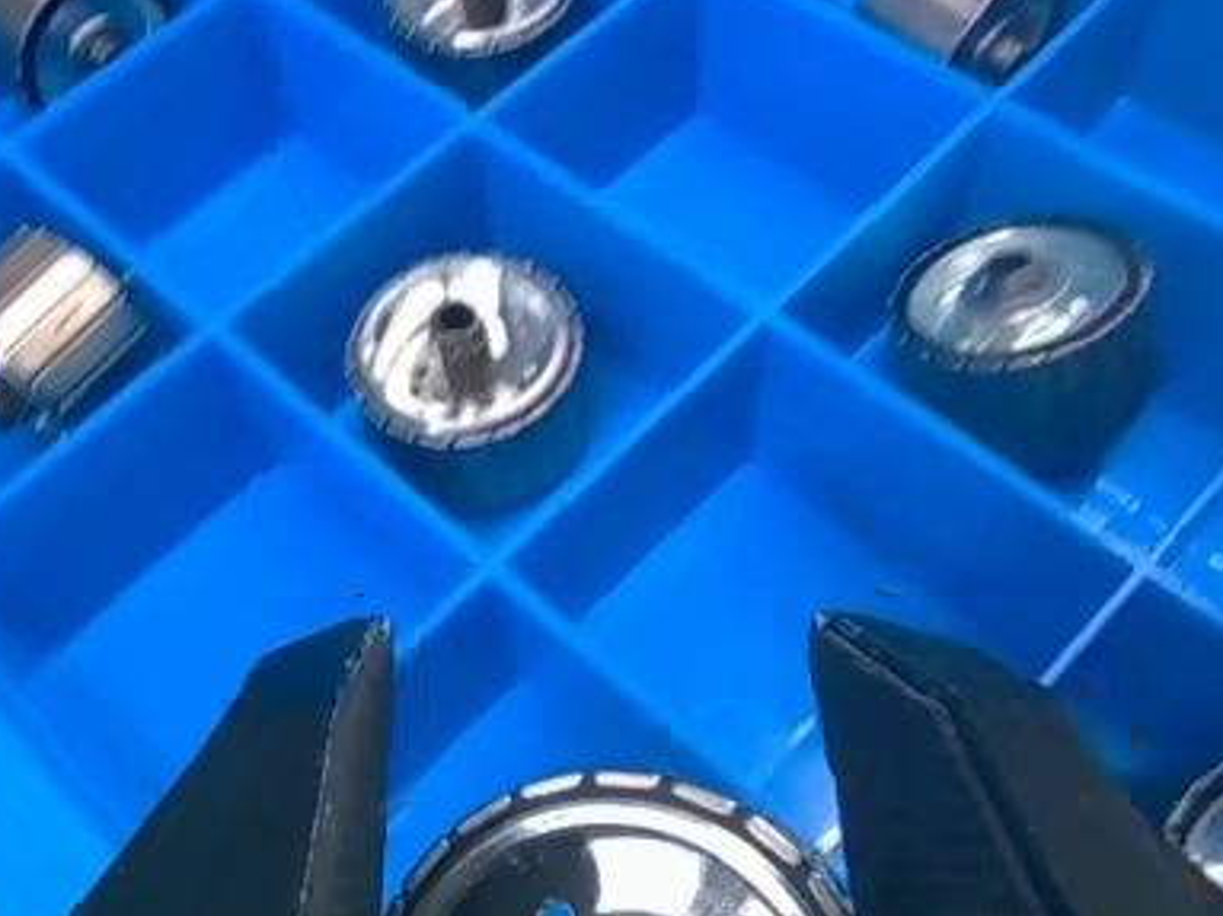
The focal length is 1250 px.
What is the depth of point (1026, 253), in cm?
17.3
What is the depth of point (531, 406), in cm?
17.6
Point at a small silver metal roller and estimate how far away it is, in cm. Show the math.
Pixel: (461, 352)
Opposite edges: (464, 253), (464, 509)
Span in pixels = 509 - 253 = 256 px
Actual span ≈ 3.9 cm
Depth = focal length · actual span / span in pixels = 1250 · 3.9 / 256 = 19.0 cm
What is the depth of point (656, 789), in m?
0.09
